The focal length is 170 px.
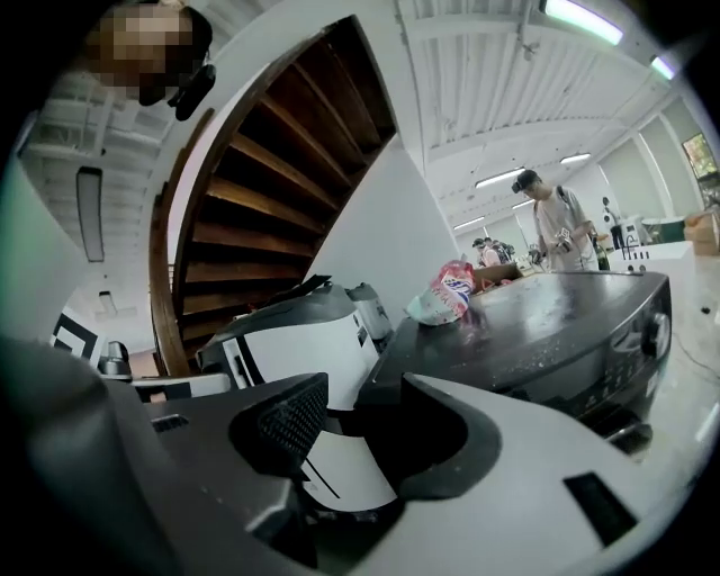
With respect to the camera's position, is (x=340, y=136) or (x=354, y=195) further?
(x=354, y=195)

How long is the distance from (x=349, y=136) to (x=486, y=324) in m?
1.651

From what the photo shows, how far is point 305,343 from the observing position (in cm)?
44.2

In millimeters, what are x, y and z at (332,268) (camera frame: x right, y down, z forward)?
(-329, -232, 1825)

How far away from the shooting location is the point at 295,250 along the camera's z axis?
1.569 meters

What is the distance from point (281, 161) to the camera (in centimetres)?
95.3

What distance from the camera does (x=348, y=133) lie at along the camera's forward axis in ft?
3.673

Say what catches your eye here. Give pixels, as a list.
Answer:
- round dial [658, 333]

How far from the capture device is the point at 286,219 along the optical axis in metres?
1.237

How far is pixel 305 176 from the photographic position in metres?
1.235

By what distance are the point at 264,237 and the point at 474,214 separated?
17.471 feet

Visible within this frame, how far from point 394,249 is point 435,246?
1.324 feet

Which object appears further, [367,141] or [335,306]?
[367,141]

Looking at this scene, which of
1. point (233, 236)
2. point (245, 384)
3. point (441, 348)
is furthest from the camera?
point (233, 236)

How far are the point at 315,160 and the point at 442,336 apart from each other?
57.84 inches

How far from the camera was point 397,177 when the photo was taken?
5.078 ft

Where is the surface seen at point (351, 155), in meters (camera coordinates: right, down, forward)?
(-0.104, -1.258, 1.354)

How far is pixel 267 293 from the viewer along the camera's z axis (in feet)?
5.372
